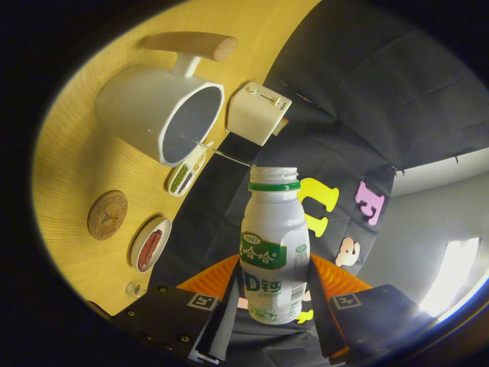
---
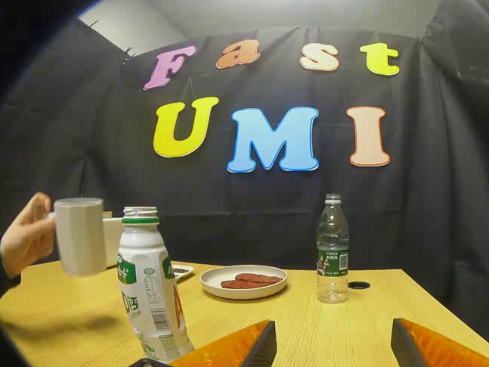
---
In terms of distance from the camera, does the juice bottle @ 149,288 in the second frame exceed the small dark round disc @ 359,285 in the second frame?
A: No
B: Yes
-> A
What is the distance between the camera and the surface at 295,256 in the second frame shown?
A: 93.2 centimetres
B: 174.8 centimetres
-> A
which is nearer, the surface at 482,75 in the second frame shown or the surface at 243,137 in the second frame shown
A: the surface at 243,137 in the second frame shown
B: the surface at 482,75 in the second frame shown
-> B
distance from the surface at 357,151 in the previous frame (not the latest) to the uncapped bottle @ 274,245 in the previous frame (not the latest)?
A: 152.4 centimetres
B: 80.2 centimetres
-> A
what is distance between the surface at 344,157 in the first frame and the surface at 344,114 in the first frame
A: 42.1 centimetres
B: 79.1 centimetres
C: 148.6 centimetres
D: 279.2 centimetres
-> A
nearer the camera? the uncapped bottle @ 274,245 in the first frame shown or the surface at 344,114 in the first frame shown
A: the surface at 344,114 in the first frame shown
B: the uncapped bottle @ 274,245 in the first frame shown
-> B
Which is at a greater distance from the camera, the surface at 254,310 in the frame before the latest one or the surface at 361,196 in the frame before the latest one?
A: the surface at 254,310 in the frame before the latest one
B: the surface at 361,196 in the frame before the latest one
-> B
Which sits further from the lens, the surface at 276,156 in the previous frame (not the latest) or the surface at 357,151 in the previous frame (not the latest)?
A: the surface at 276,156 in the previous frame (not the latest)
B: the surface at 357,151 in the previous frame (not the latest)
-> B
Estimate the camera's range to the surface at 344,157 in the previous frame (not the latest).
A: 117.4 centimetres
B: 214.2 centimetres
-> A
